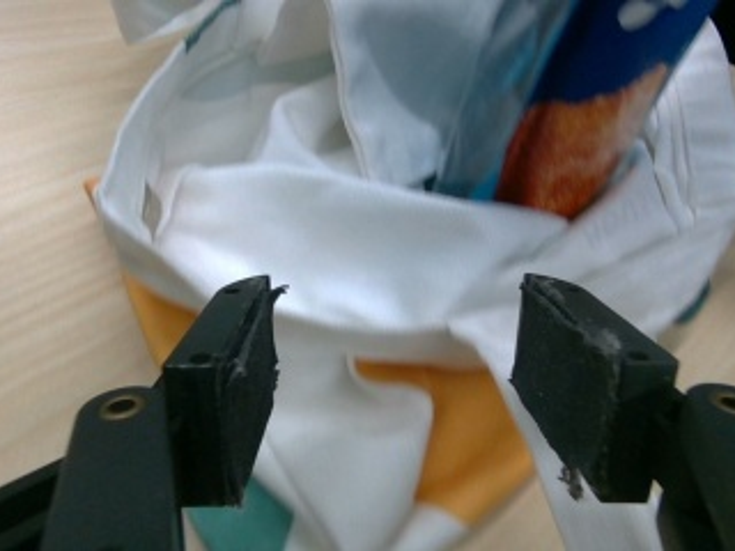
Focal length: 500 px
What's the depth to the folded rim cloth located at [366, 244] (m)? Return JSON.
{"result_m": 0.175}

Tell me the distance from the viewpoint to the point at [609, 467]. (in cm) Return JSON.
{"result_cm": 7.3}

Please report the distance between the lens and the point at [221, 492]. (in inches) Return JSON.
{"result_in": 2.7}

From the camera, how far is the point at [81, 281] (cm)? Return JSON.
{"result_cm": 20.1}

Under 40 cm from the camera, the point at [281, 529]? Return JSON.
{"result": true}

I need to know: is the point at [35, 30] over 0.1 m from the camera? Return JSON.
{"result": true}

